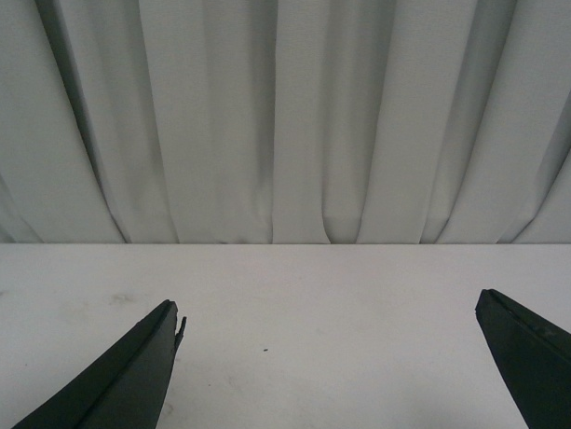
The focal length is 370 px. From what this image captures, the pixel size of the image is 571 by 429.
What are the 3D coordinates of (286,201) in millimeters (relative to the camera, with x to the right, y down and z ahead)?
(1, -18, 522)

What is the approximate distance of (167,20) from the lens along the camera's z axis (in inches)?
15.18

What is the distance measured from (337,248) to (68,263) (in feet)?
1.344

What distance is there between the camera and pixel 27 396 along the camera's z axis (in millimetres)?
364

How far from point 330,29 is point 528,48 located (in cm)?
21.2

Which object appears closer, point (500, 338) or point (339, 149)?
point (500, 338)

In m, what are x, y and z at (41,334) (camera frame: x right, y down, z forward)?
(-0.292, 0.143, 0.436)

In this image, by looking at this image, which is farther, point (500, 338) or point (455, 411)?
point (455, 411)

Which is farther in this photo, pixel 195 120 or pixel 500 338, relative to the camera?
pixel 195 120

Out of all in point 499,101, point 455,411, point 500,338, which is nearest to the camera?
point 500,338

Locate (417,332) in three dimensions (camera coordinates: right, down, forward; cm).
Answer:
(15.5, 13.8, 43.1)

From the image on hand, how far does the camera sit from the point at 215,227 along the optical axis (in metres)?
0.560

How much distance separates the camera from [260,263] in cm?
54.7

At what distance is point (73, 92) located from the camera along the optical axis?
45.7 cm

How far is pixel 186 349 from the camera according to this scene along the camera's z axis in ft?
1.355

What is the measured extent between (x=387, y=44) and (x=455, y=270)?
0.320 m

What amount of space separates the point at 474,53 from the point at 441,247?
0.283m

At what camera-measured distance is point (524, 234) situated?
0.569 m

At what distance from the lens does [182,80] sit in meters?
0.419

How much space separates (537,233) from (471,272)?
0.139 meters

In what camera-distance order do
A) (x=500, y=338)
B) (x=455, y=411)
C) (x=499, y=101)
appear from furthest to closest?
(x=499, y=101) → (x=455, y=411) → (x=500, y=338)

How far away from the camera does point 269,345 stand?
0.417 m

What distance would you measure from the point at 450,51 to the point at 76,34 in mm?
404
